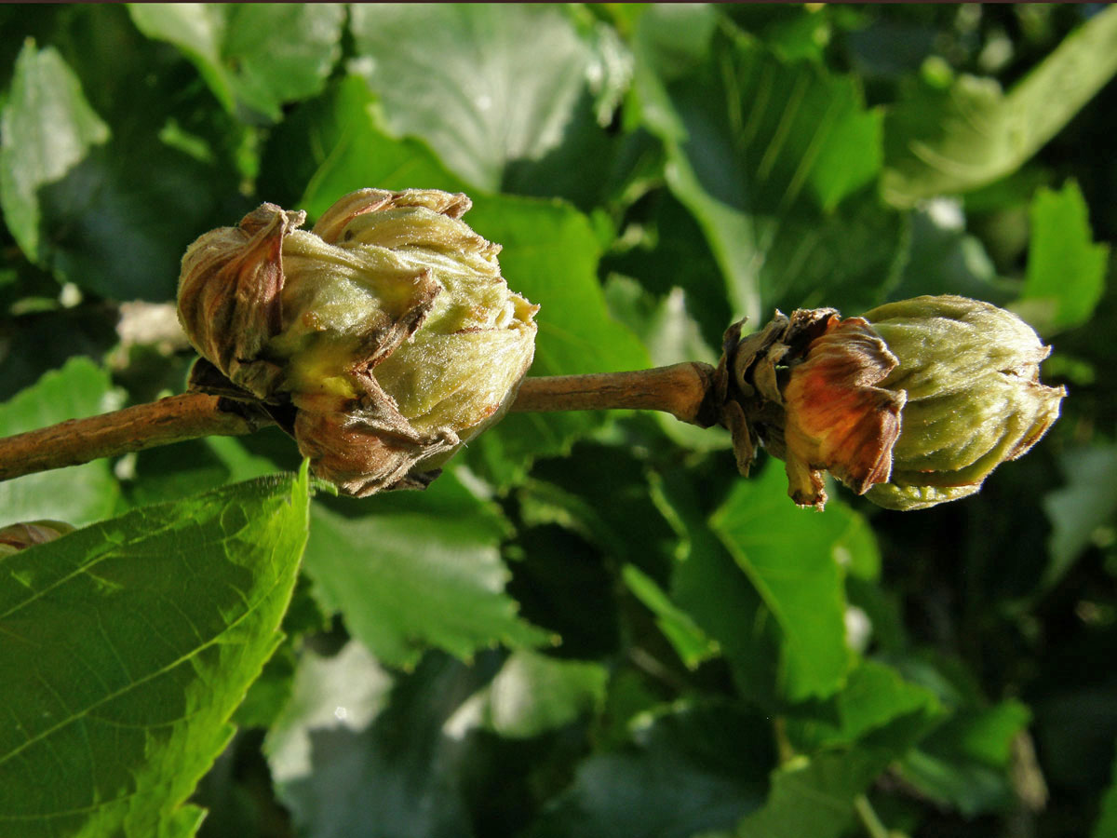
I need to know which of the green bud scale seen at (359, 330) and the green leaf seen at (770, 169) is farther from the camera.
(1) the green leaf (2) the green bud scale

1

